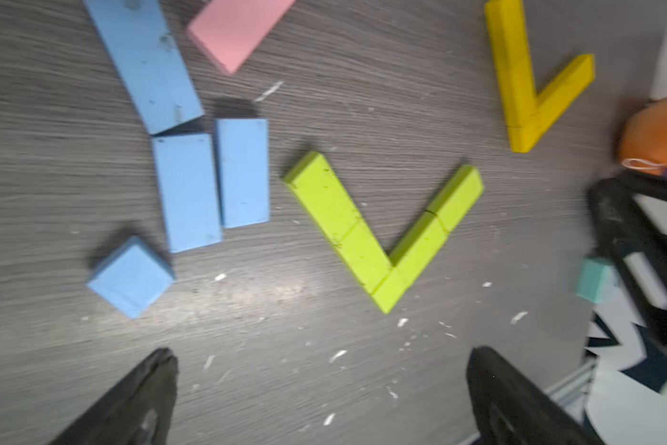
You're looking through the wrist camera. How would you move to aim straight at the small light blue block at column 183, row 153?
A) 72 millimeters to the right, then 26 millimeters down B) 72 millimeters to the left, then 26 millimeters down C) 72 millimeters to the left, then 26 millimeters up D) 72 millimeters to the right, then 26 millimeters up
C

How far ahead of the fingertips is the small light blue block at column 183, row 153, measured along the gripper's pointing direction?
A) 99 millimeters B) 155 millimeters
A

